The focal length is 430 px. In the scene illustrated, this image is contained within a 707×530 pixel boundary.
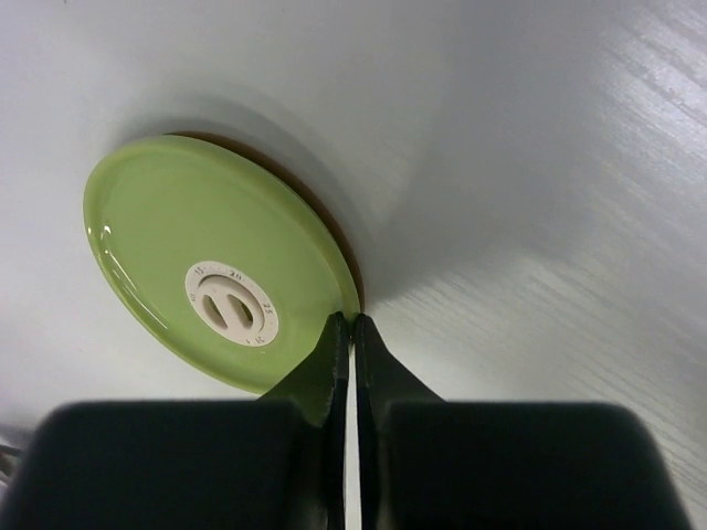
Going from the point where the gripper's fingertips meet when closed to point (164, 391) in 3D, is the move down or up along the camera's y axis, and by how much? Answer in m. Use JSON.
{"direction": "down", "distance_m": 0.055}

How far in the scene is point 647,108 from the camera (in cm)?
9.2

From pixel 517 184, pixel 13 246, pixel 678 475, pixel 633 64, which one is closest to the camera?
pixel 633 64

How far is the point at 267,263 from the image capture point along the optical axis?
0.148 m

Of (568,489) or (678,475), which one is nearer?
(568,489)

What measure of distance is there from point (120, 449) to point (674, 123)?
0.114 m

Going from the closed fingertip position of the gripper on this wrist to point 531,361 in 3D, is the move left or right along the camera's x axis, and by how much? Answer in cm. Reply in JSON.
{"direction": "right", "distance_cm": 6.0}

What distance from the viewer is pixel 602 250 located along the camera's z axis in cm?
11.4

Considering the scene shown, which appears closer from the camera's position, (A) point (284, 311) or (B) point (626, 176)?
(B) point (626, 176)

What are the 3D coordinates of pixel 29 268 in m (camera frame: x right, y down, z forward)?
(-0.179, 0.000, 0.233)

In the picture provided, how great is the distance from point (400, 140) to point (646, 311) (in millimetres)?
84

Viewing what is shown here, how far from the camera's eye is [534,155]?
0.106 metres

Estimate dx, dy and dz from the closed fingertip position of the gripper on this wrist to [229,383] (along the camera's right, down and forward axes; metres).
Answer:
(-0.056, 0.032, 0.046)

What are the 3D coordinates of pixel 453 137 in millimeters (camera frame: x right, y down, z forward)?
(25, -34, 111)

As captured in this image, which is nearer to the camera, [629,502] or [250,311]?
[629,502]

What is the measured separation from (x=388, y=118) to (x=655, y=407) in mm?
124

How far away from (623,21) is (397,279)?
89 mm

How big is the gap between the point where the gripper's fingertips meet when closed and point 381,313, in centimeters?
1.3

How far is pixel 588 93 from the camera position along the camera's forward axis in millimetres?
95

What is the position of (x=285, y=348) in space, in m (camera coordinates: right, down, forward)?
(-0.029, 0.031, 0.172)

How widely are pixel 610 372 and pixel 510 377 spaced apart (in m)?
0.031

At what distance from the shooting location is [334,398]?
0.079 m

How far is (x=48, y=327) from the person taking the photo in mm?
268

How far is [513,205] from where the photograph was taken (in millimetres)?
116

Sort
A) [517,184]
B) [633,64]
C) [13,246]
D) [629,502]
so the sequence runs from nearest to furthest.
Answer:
[629,502]
[633,64]
[517,184]
[13,246]

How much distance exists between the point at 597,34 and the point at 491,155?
0.108 ft

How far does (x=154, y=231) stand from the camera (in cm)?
16.0
